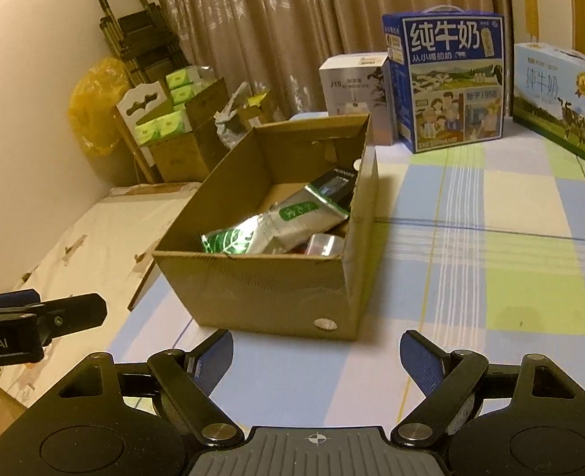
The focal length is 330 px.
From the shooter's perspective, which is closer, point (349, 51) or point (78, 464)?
point (78, 464)

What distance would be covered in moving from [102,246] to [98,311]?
1.270 meters

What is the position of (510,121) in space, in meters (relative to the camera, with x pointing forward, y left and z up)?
(0.657, -0.527, 0.295)

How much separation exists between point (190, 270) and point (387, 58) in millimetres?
549

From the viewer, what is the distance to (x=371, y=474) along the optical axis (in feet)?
0.143

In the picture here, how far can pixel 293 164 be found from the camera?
1.995 ft

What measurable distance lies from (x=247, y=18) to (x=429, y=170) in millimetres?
1537

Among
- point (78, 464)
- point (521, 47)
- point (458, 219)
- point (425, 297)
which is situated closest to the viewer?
point (78, 464)

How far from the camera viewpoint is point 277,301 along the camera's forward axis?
0.333 m

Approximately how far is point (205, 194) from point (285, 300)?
204 millimetres

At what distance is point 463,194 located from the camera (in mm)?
499

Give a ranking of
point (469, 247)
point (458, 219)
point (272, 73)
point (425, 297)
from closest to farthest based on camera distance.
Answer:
1. point (425, 297)
2. point (469, 247)
3. point (458, 219)
4. point (272, 73)

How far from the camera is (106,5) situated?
1.344 meters

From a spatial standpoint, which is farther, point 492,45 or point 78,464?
point 492,45

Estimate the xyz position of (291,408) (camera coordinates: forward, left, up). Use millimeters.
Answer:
(309, 3, -173)

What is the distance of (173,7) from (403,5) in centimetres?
138.3

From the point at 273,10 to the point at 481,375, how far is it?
6.110 feet

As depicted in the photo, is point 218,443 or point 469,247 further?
point 469,247

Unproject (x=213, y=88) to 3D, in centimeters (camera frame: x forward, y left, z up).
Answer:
(138.9, 36.5, 67.8)

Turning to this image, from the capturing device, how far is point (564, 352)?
0.837ft

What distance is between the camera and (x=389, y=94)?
0.606 meters

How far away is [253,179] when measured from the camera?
0.583 meters

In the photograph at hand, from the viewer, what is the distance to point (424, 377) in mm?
98
